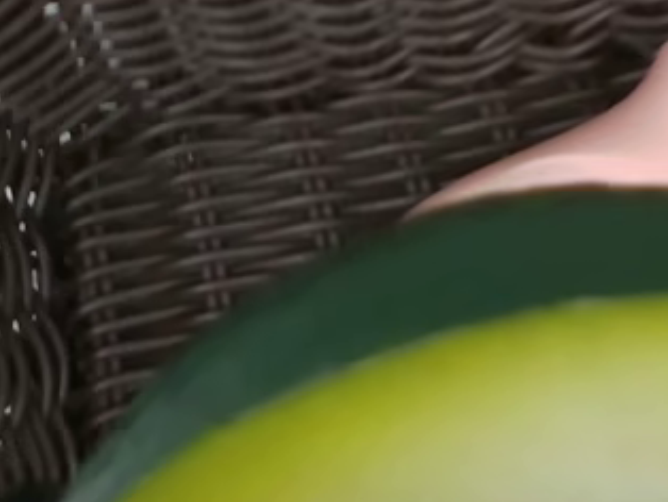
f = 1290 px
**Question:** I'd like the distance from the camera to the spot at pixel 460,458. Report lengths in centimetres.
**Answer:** 7.2 centimetres.

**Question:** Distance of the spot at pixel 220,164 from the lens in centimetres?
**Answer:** 28.6 centimetres.

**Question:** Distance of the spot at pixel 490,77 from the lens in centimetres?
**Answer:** 28.3 centimetres.

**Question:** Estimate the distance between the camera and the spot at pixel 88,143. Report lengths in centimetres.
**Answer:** 28.9 centimetres.

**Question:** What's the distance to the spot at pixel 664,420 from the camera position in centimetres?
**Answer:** 7.2 centimetres.

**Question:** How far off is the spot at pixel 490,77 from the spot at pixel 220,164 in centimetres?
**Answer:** 6.3 centimetres.

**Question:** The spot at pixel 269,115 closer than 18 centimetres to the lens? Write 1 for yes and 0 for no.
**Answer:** 0

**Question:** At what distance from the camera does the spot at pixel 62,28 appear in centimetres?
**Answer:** 26.5 centimetres.

